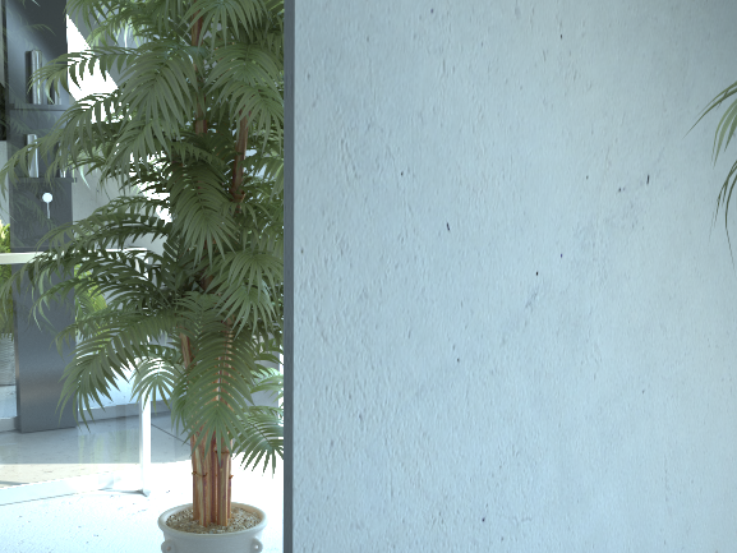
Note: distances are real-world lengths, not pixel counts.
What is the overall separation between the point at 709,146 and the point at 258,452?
3.49 ft

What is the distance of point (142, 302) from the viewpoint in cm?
159

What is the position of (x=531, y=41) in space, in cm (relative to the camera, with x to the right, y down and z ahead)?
(27, -39, 192)

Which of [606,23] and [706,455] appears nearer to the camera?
[606,23]

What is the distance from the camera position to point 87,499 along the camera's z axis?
1.58 metres

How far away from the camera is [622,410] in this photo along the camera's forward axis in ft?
6.98

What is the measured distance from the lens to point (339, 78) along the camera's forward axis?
1.72m

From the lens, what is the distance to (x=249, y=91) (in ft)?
5.43

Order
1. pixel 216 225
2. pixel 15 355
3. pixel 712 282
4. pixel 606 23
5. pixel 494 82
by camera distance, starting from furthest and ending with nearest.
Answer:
pixel 712 282
pixel 606 23
pixel 494 82
pixel 216 225
pixel 15 355

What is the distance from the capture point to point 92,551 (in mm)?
1589

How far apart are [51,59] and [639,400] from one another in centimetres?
125

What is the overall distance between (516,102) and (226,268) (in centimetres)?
59

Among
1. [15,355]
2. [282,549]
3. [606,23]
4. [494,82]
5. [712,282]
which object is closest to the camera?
[15,355]

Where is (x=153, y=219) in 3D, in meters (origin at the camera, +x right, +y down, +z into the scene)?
(-0.30, -0.08, 1.59)

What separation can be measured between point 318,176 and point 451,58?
307 mm

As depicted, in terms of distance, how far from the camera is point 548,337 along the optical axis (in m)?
2.01

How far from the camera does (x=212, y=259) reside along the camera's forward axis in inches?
64.9

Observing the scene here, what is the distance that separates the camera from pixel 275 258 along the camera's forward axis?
5.59 feet

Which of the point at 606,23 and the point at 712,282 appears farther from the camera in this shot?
the point at 712,282

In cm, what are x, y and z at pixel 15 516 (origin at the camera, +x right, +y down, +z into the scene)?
(-48, 33, 152)

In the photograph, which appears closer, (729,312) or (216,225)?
(216,225)

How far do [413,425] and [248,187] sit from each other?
1.61 feet

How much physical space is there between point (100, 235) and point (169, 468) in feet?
1.17
